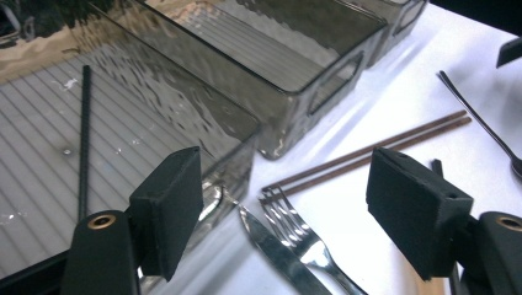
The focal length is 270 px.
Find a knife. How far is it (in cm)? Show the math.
Pixel: (283, 258)
Edges: (272, 261), (286, 247)
Span in pixels = √((286 − 272)² + (261 − 247)²) = 20 px
True span ≈ 1.3 cm
Depth = focal length × true span / span in pixels = 270 × 1.3 / 20 = 17.6 cm
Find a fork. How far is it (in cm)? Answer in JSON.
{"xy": [298, 236], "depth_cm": 18.8}
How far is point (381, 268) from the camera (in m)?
0.185
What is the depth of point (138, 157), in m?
0.213
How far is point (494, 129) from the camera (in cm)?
28.7
